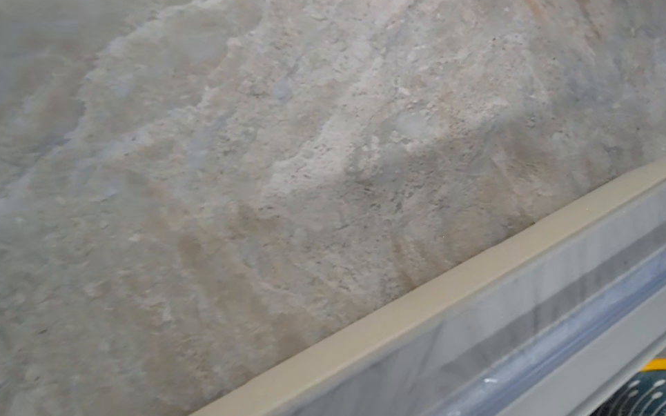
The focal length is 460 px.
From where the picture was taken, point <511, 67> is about 23.4cm away.
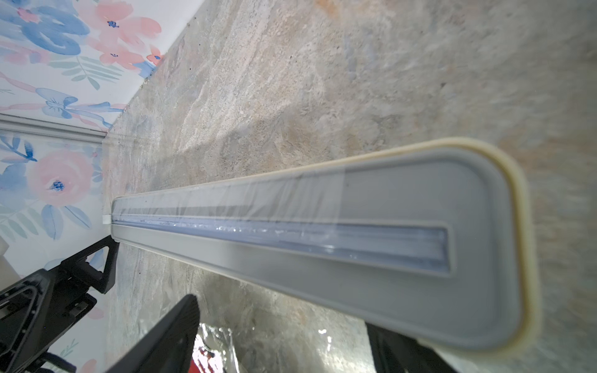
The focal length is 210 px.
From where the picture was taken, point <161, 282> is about 31.1cm away.
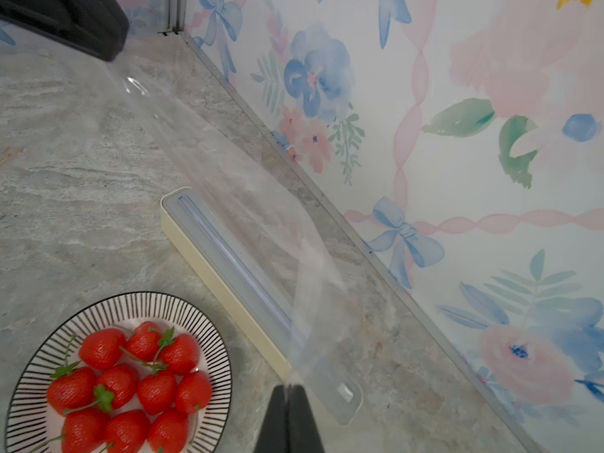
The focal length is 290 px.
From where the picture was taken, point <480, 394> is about 51.8cm away.
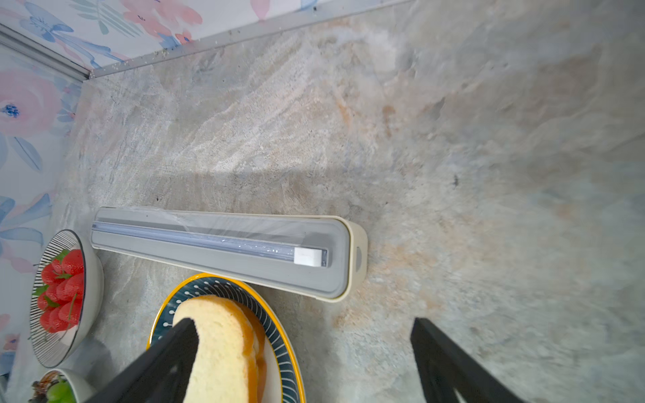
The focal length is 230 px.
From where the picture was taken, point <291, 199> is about 24.5cm away.
